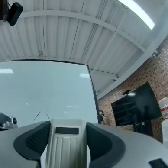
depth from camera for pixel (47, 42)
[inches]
50.0 inches.
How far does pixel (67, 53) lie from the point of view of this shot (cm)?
163.5 centimeters.
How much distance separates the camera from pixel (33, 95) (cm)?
31.9 centimeters.
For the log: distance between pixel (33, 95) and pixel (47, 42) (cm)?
151.8 centimeters.
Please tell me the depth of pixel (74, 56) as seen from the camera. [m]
1.743 meters.
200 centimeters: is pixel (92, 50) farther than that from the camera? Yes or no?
No.
